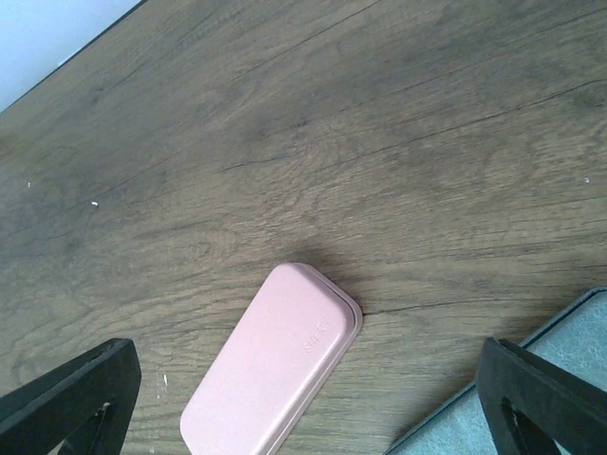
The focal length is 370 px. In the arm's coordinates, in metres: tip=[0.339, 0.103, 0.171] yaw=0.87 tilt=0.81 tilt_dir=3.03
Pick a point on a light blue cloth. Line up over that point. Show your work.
Light blue cloth: pixel (572, 341)
Going straight down, the gripper lands at: (436, 329)
Error right in the image ≈ 0.067 m
Error up in the image ≈ -0.001 m
Image right, in the arm's axes = (cos(yaw), sin(yaw)) = (cos(0.87), sin(0.87)) = (0.645, 0.764)
Image up, in the arm's axes = (-sin(yaw), cos(yaw)) = (-0.764, 0.645)
Move = error right * image right + error up * image up = 0.067 * (0.645, 0.764) + (-0.001) * (-0.764, 0.645) = (0.044, 0.051) m
Target = tip + move = (0.339, 0.103) + (0.044, 0.051) = (0.383, 0.154) m
Length of the move = sqrt(0.044^2 + 0.051^2) = 0.067 m
Already lined up (within 0.02 m)? 0.067 >= 0.02, so no
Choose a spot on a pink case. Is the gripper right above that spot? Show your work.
Pink case: pixel (300, 324)
Going straight down, the gripper lands at: (436, 329)
Error right in the image ≈ -0.079 m
Error up in the image ≈ 0.002 m
Image right, in the arm's axes = (cos(yaw), sin(yaw)) = (cos(0.87), sin(0.87)) = (0.645, 0.764)
Image up, in the arm's axes = (-sin(yaw), cos(yaw)) = (-0.764, 0.645)
Move = error right * image right + error up * image up = -0.079 * (0.645, 0.764) + 0.002 * (-0.764, 0.645) = (-0.052, -0.059) m
Target = tip + move = (0.339, 0.103) + (-0.052, -0.059) = (0.287, 0.044) m
Length of the move = sqrt((-0.052)^2 + (-0.059)^2) = 0.079 m
Lined up (within 0.02 m)? 0.079 >= 0.02, so no
